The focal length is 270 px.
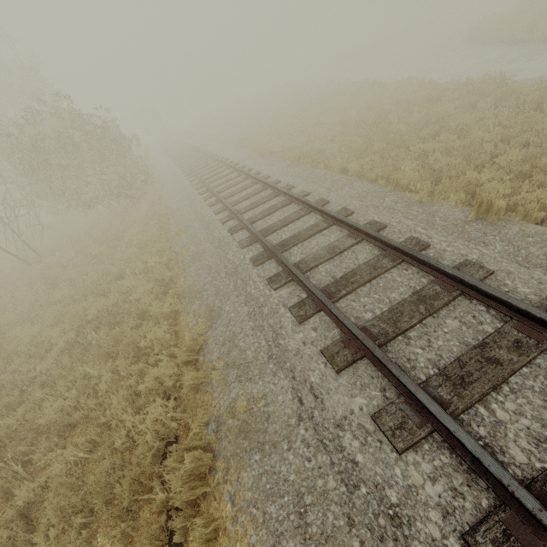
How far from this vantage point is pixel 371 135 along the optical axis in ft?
35.2

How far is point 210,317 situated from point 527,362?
4453mm

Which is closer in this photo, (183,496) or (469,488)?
(469,488)

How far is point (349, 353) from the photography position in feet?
11.1

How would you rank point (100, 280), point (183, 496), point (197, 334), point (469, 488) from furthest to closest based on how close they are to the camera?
point (100, 280) → point (197, 334) → point (183, 496) → point (469, 488)

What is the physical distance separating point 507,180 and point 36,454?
10.1 meters

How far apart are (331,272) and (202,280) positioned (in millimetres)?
3073

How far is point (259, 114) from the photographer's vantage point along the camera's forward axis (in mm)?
28156

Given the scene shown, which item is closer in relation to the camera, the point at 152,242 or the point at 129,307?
the point at 129,307

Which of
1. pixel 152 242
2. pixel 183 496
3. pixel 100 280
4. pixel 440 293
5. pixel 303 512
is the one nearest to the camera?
pixel 303 512

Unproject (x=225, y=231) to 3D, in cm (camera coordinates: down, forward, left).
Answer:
(-119, 768, 136)

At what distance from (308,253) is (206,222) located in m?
4.60

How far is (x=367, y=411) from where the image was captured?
112 inches

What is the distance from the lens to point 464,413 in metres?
2.56

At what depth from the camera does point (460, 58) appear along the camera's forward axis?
749 inches

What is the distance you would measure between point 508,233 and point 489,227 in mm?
303

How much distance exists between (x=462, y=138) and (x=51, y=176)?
15.9m

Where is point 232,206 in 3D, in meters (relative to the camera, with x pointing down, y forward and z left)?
(-2.20, 8.98, 1.33)

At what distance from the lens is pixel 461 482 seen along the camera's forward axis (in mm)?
2219

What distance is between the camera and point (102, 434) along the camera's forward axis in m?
4.13

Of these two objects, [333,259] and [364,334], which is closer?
[364,334]

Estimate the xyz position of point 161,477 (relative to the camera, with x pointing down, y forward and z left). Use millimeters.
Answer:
(2799, 3756, 1532)

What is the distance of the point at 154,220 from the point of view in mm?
11547
